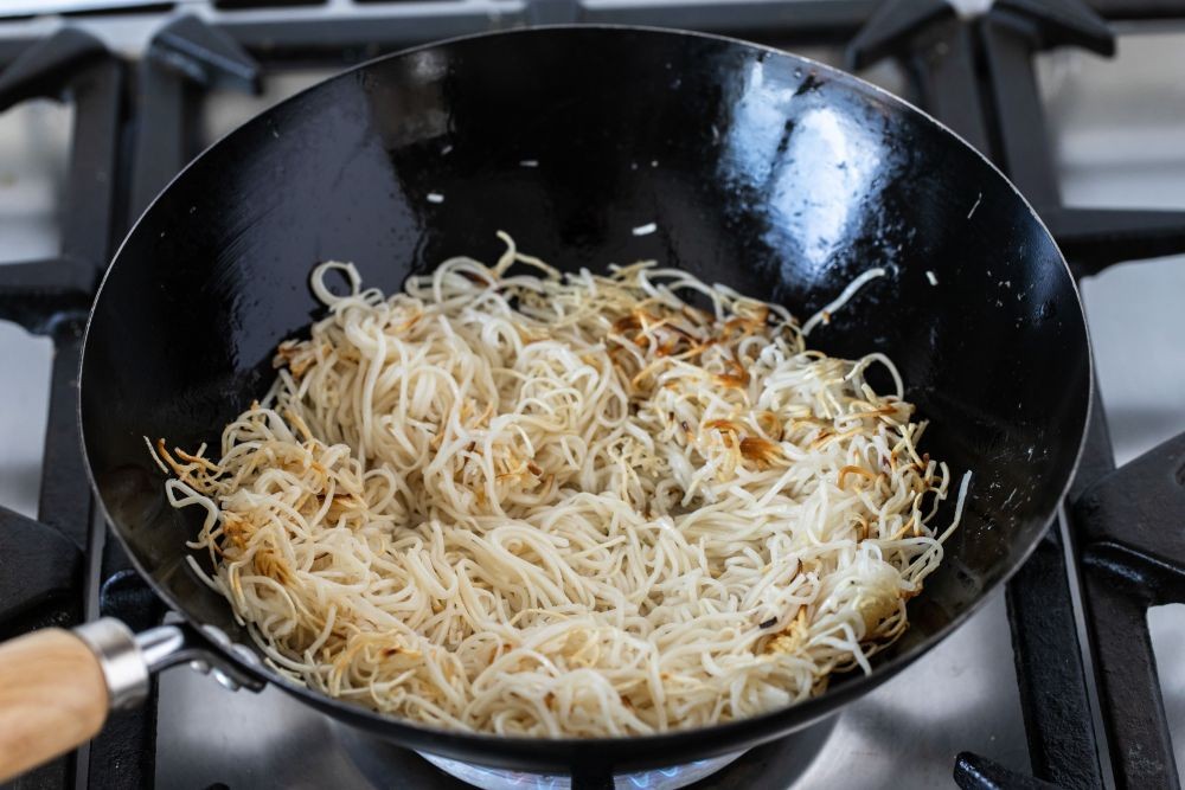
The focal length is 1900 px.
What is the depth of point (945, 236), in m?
0.77
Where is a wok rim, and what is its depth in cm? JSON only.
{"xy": [659, 740], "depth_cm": 59.6}
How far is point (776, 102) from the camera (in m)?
0.81
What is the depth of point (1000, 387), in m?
0.73
